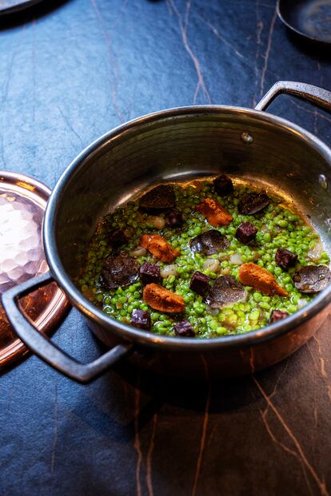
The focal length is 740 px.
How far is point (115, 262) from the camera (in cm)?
60.6
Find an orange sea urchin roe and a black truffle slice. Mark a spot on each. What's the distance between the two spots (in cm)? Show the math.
Orange sea urchin roe: at (260, 279), depth ≈ 57.5 cm
Black truffle slice: at (225, 292), depth ≈ 58.0 cm
Difference across the image ≈ 2.8 cm
Depth difference = 58.0 - 57.5 = 0.5 cm
Total distance = sqrt(difference across the image^2 + depth difference^2) = sqrt(2.8^2 + 0.5^2) = 2.8 cm
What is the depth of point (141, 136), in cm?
62.4
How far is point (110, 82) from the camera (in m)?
0.781
